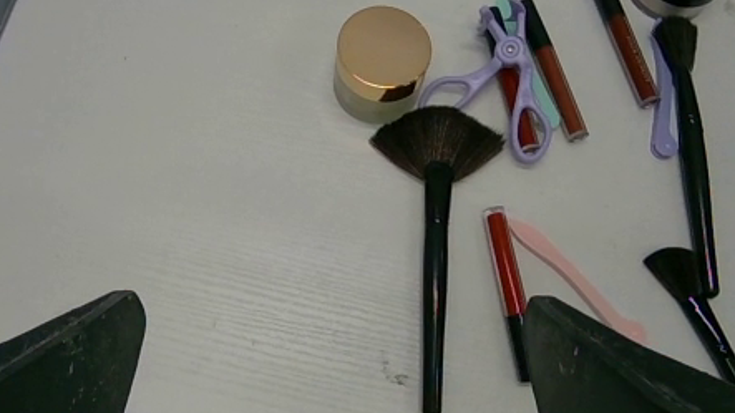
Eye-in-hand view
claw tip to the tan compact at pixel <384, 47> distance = 25.5 cm
